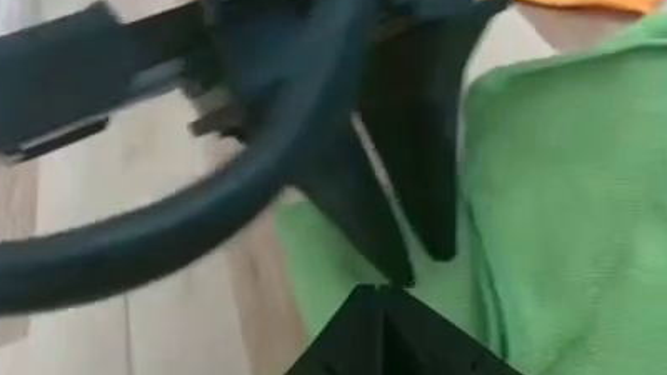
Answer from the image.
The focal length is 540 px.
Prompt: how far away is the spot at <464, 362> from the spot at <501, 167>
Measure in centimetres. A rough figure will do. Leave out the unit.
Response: 13

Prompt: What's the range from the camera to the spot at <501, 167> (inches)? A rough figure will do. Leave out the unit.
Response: 8

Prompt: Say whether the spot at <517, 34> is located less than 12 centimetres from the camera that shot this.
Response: No

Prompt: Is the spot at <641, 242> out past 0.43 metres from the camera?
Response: No

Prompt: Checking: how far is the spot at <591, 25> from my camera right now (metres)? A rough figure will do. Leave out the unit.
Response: 0.27

